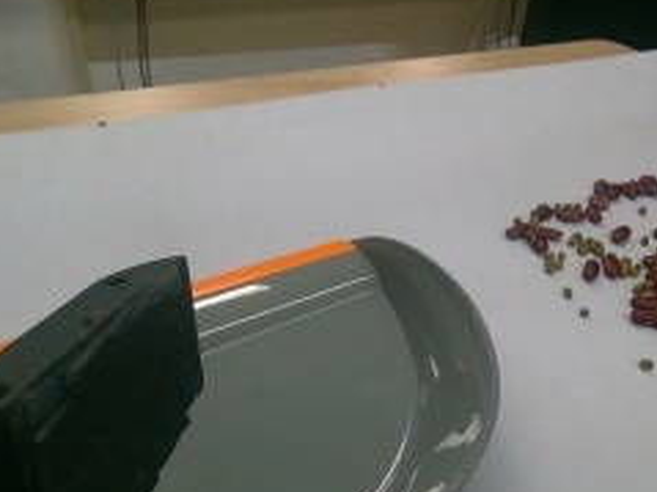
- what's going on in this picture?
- a dark gripper part and a grey scoop-like object with an orange edge are over a white-covered table, with red and green beans scattered on the right.
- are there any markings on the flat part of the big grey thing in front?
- it has a couple of thin, pale straight lines running across it, near the orange edge.
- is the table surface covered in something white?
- yes, mostly
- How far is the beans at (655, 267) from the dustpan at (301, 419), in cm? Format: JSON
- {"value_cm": 18.9}
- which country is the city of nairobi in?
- kenya
